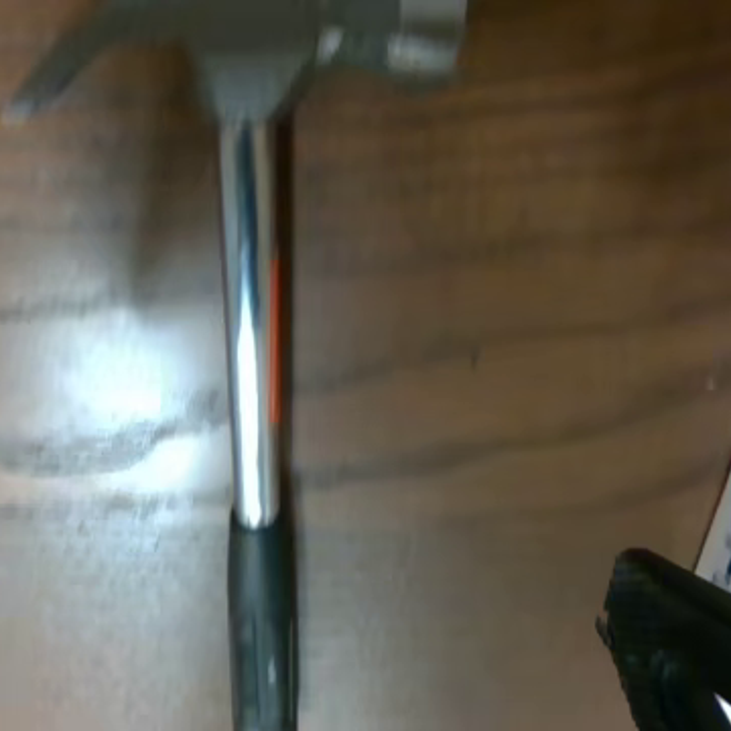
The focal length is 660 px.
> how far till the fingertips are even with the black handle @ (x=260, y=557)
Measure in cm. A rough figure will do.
Roughly 4 cm.
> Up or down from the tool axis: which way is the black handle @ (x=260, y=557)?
It's down.
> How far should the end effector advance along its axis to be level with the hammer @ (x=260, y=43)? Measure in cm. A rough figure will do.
Around 3 cm forward.
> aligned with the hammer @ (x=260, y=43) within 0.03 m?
Nope
